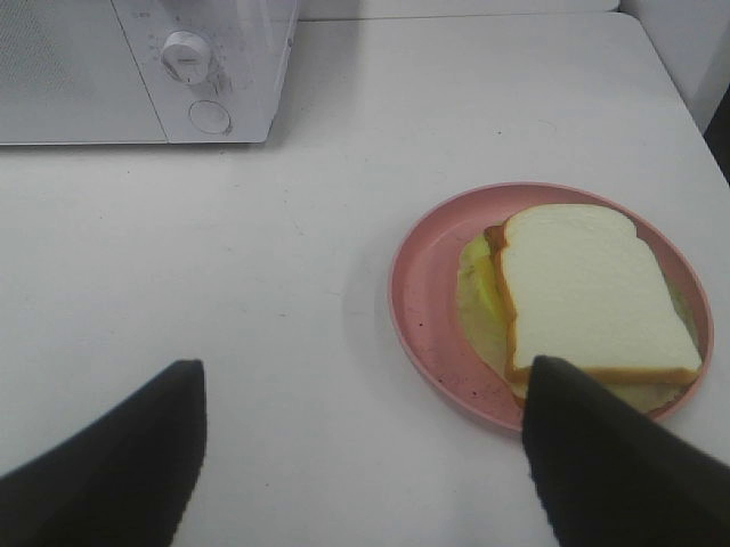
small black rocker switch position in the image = no small black rocker switch visible
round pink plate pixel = 429,295
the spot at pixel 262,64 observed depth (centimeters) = 49.9
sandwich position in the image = 587,293
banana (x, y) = no banana visible
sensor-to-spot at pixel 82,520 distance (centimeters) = 6.9
